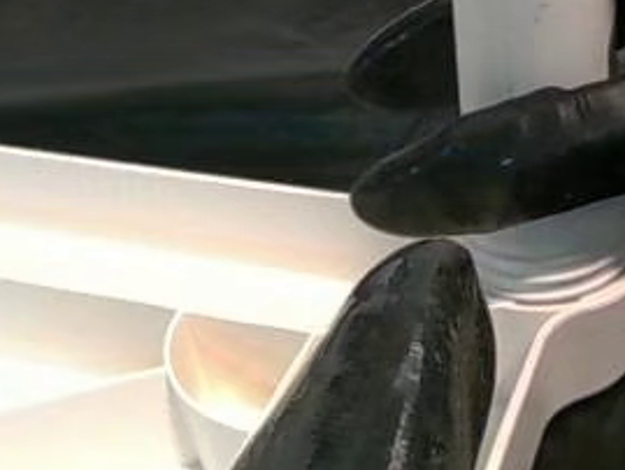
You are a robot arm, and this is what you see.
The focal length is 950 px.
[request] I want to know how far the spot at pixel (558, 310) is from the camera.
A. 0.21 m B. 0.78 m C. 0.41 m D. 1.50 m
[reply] A
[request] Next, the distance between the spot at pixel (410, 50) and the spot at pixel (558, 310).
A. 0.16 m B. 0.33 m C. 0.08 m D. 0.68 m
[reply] C
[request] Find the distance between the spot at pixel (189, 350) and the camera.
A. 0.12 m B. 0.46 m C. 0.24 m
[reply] C
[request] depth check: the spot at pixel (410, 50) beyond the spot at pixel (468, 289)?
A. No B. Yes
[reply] B
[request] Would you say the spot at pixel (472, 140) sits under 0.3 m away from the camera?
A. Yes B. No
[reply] A
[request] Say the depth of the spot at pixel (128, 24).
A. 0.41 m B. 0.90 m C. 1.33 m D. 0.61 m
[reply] A
